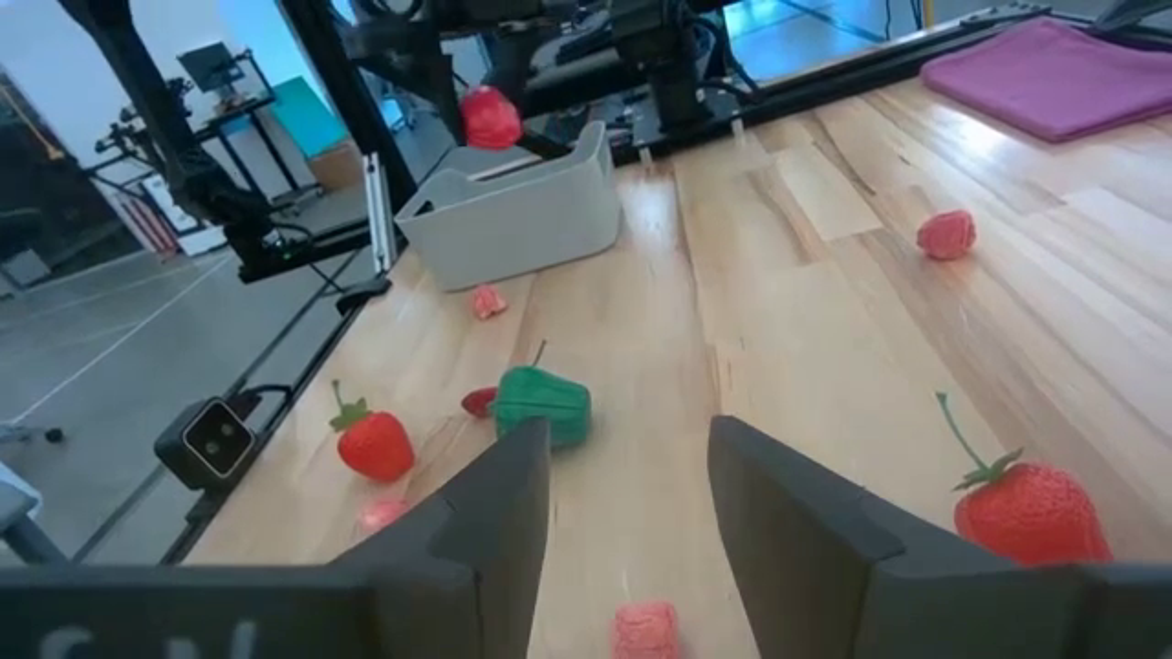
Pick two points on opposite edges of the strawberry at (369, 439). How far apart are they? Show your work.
Real size ≈ 5.8 cm
Opposite edges: (334, 418), (411, 466)
Apparent size = √((411 − 334)² + (466 − 418)²) = 91 px
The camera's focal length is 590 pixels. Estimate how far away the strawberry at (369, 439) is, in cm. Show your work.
Depth = focal length × real size / apparent size = 590 × 5.8 / 91 = 37.6 cm
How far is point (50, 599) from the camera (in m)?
0.034
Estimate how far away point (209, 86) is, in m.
4.295
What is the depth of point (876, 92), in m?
0.625
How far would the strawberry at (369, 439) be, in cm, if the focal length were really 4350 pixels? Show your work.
Depth = focal length × real size / apparent size = 4350 × 5.8 / 91 = 277.3 cm
